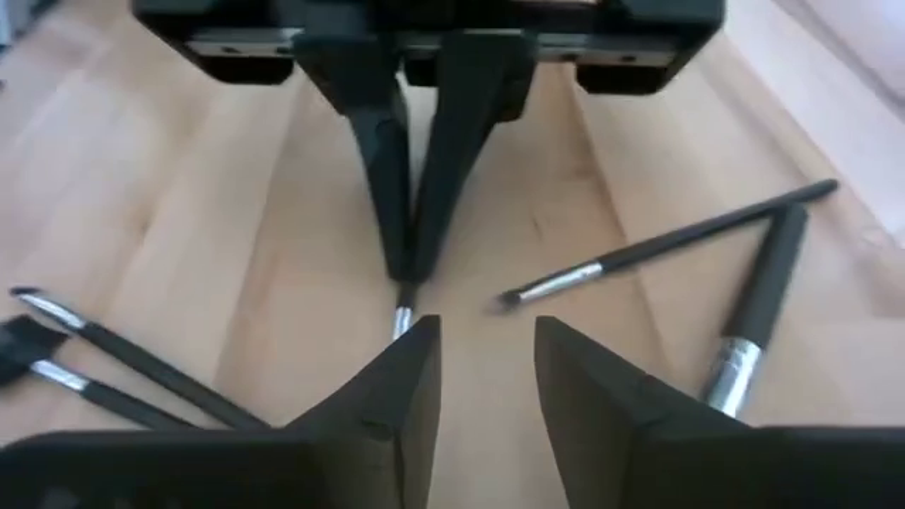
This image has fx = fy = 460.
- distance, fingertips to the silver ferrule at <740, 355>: 76 millimetres
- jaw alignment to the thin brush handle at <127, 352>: left 113 millimetres, down 24 millimetres
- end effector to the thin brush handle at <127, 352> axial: 29 millimetres
